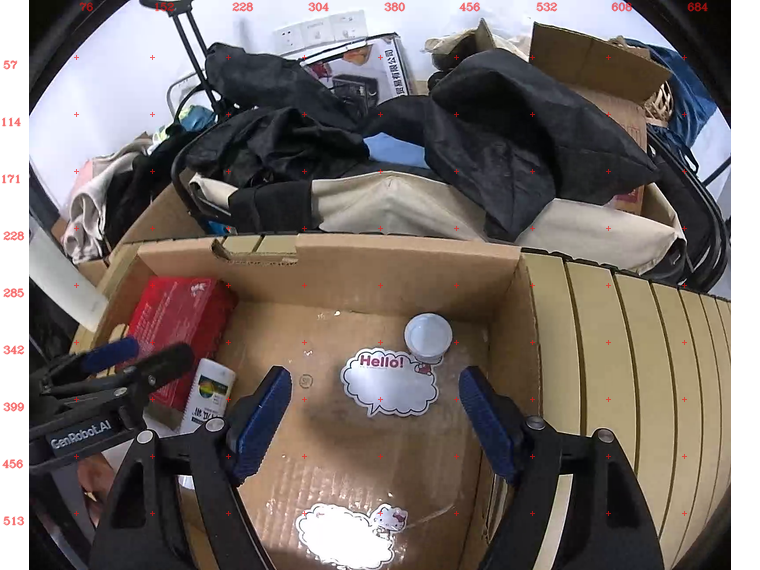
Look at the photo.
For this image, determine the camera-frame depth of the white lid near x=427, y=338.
16.2 cm
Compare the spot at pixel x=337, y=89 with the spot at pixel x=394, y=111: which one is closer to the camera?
The spot at pixel x=394, y=111
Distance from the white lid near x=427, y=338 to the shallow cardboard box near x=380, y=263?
5.7 cm
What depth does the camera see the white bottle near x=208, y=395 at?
14.3 cm
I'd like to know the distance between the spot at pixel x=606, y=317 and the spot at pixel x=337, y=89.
64.0 cm
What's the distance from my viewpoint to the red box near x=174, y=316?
17.1 cm
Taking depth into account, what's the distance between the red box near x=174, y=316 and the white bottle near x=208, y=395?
7.6 cm
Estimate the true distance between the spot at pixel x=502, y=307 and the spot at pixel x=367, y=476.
12.5 cm
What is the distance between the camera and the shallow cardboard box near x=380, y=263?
14.1 cm
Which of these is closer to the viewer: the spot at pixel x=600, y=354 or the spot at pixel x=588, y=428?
The spot at pixel x=588, y=428
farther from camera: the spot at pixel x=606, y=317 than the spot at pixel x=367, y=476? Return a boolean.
True
